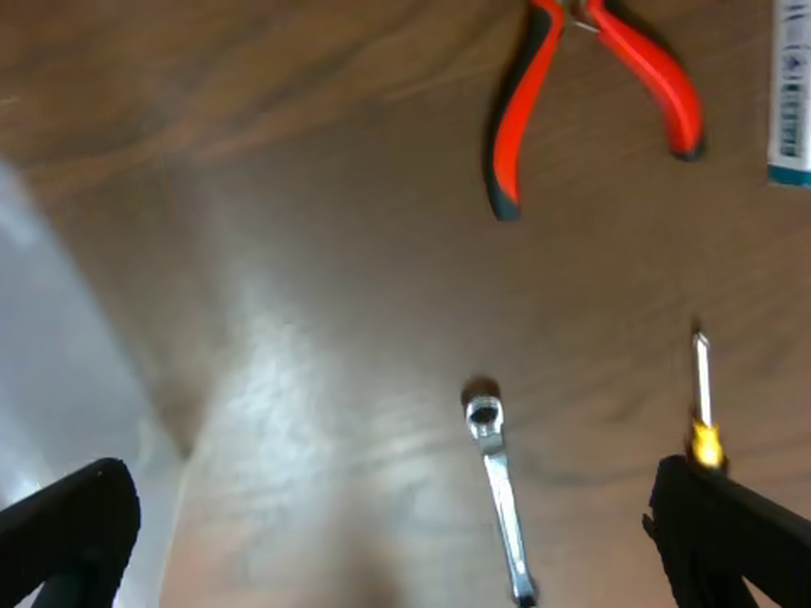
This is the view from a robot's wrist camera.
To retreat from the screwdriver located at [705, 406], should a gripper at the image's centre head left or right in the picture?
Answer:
left
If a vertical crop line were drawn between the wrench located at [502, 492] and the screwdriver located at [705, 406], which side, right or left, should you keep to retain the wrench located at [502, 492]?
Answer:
left
